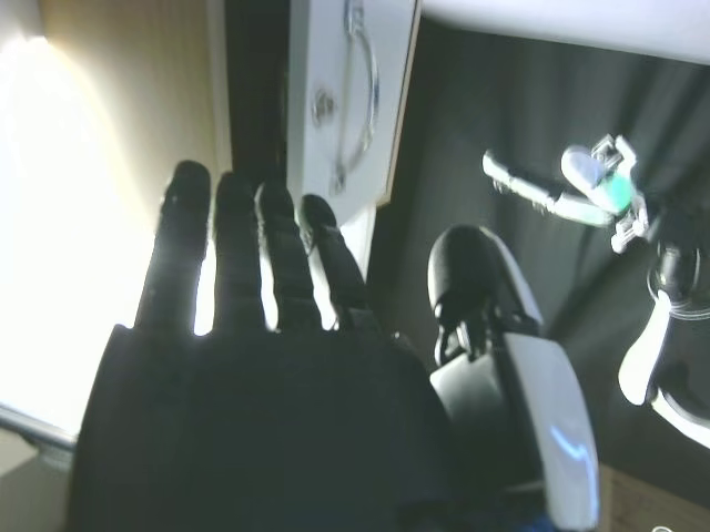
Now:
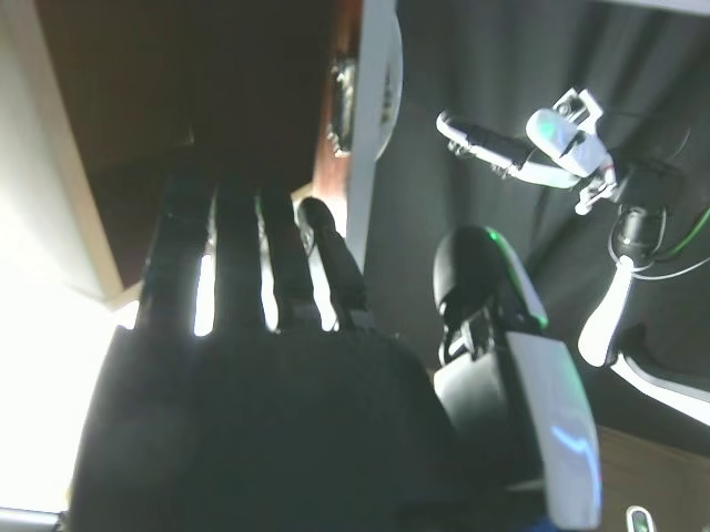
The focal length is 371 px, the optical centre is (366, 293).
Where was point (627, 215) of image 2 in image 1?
[663, 254]
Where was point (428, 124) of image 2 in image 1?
[477, 164]
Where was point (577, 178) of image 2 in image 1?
[611, 216]
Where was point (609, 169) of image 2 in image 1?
[642, 207]
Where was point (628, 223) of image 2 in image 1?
[664, 261]
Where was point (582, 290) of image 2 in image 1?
[623, 334]
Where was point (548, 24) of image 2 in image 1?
[597, 80]
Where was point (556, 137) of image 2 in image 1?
[595, 176]
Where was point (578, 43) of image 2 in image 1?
[625, 98]
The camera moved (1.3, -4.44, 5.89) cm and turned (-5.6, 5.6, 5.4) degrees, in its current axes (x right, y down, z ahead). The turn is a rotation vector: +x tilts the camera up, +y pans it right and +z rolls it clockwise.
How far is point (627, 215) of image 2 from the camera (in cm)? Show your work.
In image 1: (663, 254)
Lens distortion: too large to triangulate
Depth by eye ≈ 50.8 cm
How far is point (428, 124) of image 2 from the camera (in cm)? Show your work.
In image 1: (477, 164)
Lens distortion: small
With the camera's turn undone = (477, 164) rotated by (5.6, -5.6, -5.4) degrees = (428, 117)
Disparity in y = 117 - 124 = -7 px, too small to triangulate
Depth by eye ≈ 92.8 cm
